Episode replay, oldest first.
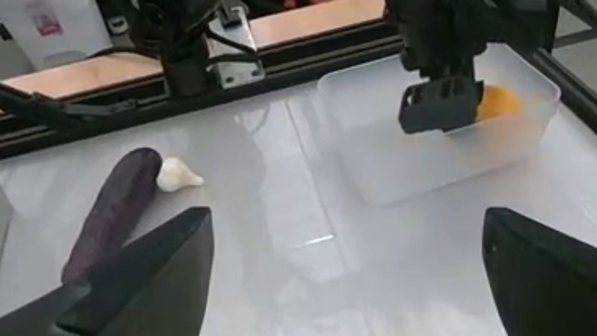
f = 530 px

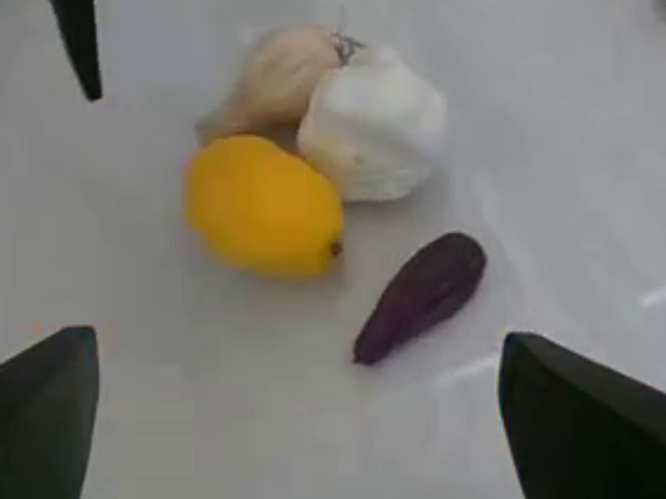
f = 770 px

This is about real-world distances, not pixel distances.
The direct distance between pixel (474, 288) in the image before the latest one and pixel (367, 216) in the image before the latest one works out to 0.106 meters.
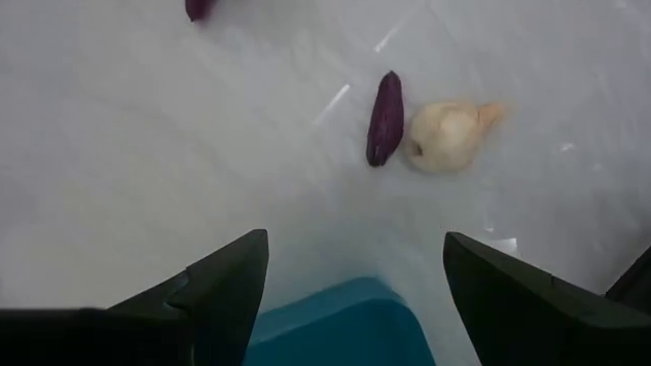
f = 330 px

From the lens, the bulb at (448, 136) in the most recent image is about 0.170 meters away.
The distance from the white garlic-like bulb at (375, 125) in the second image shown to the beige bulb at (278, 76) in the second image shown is 0.049 meters.
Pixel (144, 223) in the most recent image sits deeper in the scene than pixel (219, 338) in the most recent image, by 0.159 meters.
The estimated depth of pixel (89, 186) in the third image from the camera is 0.232 meters.
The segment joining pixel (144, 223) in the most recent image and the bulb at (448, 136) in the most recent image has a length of 0.203 meters.
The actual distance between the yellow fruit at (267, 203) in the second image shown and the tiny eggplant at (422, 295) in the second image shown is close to 0.064 meters.
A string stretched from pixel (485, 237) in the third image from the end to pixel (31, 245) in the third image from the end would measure 0.472 meters.
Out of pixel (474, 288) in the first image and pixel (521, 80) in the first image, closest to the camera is pixel (474, 288) in the first image.
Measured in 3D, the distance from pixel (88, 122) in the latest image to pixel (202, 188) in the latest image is 0.094 meters.
